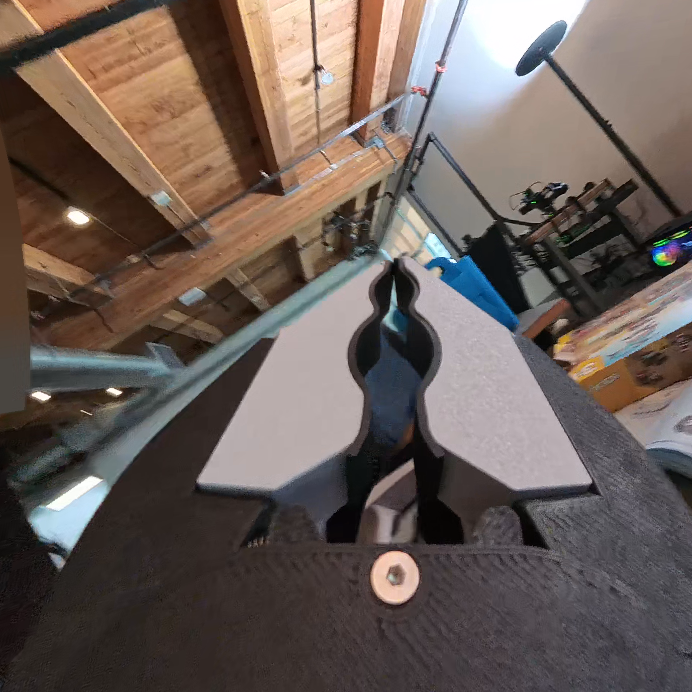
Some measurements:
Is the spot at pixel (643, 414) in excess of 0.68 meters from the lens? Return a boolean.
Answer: false
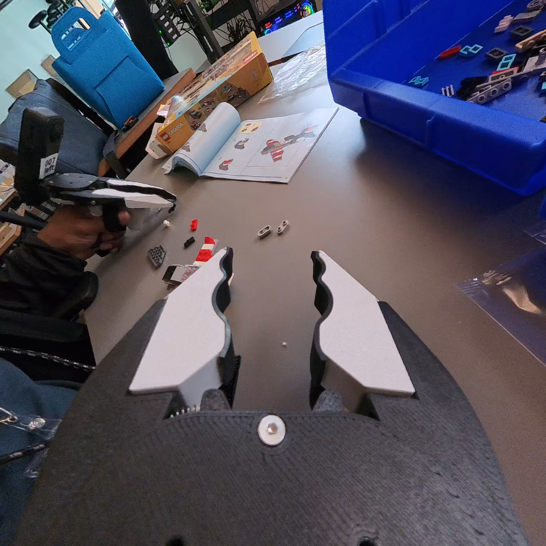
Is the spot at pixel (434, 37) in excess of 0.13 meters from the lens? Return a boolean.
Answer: true
